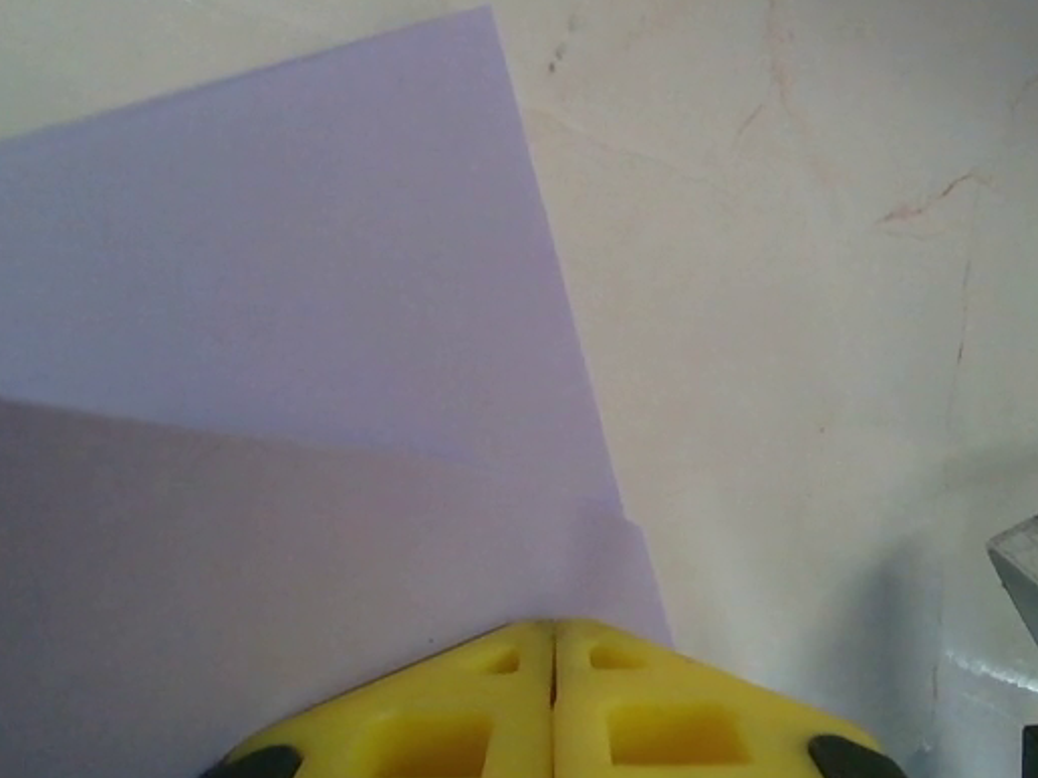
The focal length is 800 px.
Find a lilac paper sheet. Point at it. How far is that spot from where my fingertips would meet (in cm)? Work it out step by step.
Where the fingertips would meet: at (552, 658), depth ≈ 9.4 cm
Lilac paper sheet: at (303, 252), depth ≈ 6.9 cm
Forward = object depth − fingertip depth = 6.9 − 9.4 = -2.5 cm
Right of the fingertips ≈ -2.2 cm
Down from the fingertips ≈ -4.5 cm
Total distance = √(forward² + right² + down²) = √((-2.5)² + (-2.2)² + (-4.5)²) = 5.6 cm
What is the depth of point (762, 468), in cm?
12.0
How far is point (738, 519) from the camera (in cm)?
11.8
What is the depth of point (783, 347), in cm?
11.9
